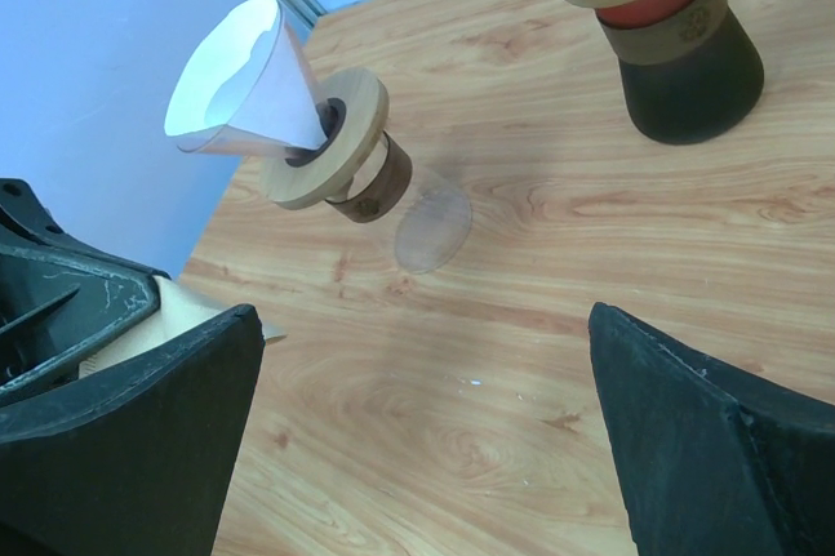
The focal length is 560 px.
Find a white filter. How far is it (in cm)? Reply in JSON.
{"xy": [247, 94], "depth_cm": 31.5}
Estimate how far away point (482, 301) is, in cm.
43.0
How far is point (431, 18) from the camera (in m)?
0.678
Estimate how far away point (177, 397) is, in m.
0.100
